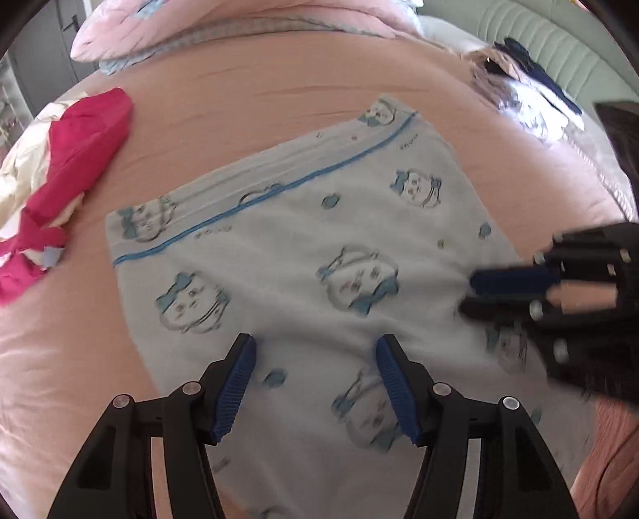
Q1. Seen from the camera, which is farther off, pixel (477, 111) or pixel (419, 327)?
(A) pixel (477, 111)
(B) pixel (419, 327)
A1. A

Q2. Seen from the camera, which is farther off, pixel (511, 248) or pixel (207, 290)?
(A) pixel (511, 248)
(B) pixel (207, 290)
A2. A

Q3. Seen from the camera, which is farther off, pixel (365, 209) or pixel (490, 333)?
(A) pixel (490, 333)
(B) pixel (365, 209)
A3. B

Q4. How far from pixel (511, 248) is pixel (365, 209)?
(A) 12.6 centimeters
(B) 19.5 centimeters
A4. A

